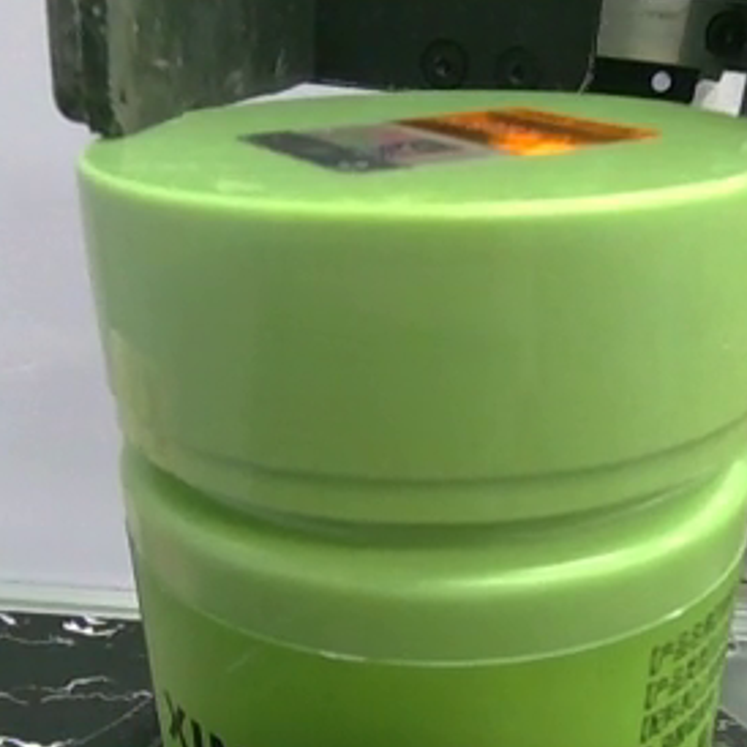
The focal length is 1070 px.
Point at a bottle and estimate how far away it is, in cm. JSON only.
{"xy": [445, 693], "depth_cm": 7.2}
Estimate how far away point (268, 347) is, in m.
0.063
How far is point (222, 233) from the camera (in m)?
0.061
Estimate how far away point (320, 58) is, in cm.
14.7
